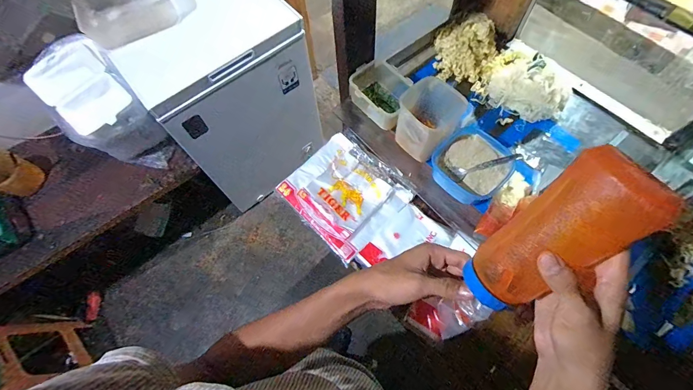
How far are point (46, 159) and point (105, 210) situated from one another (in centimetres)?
25.4

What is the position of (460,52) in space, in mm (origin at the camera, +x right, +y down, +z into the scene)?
(237, -296, 687)

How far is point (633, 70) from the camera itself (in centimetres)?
62.7

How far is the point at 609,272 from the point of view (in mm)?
297

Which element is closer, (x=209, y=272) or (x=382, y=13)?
(x=209, y=272)

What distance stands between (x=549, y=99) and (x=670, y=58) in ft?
0.628

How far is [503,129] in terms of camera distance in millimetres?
656

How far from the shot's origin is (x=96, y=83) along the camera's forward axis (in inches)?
39.78

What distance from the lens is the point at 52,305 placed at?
4.475 ft

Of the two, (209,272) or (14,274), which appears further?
(209,272)

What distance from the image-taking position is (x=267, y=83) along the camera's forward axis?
118.1cm

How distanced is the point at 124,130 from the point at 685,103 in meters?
1.385

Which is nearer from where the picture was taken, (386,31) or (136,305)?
(136,305)

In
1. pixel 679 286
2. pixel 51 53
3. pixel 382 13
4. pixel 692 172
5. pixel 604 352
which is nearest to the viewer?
pixel 604 352

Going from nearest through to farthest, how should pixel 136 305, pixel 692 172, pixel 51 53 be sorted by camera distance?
1. pixel 692 172
2. pixel 51 53
3. pixel 136 305

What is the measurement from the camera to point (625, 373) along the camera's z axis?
0.507m

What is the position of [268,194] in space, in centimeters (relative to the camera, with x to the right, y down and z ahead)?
(-40.4, -0.4, 170.3)

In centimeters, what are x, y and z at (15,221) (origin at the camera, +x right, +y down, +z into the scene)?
(-112.9, 9.0, 112.9)

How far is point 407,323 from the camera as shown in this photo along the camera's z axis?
2.113 feet

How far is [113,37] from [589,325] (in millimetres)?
1320

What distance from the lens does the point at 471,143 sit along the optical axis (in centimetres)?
58.6

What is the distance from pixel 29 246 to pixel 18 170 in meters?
0.264

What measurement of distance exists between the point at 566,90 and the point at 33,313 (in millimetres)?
1922
